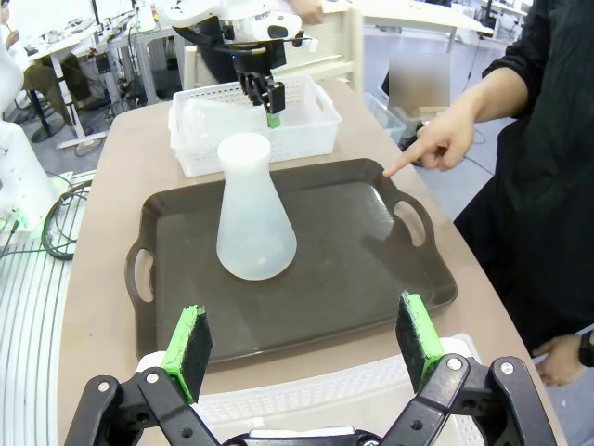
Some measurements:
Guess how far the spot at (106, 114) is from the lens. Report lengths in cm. 249.7 centimetres
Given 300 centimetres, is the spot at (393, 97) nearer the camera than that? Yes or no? yes
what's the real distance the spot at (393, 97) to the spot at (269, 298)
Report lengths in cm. 201.9 centimetres
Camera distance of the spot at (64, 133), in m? 2.457 metres
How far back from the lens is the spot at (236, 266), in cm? 39.6 centimetres
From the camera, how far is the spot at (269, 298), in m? 0.406 metres
